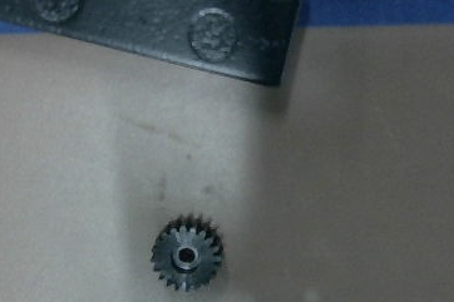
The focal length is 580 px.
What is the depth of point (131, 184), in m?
0.183
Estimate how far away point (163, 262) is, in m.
0.177
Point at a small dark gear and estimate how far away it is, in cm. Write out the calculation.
Pixel: (188, 251)
Opposite edges: (172, 284), (204, 220)
Span in pixels = √((204 − 172)² + (284 − 220)²) = 72 px
Real span ≈ 2.3 cm
Depth = focal length × real span / span in pixels = 580 × 2.3 / 72 = 18.5 cm
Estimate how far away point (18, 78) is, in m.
0.176
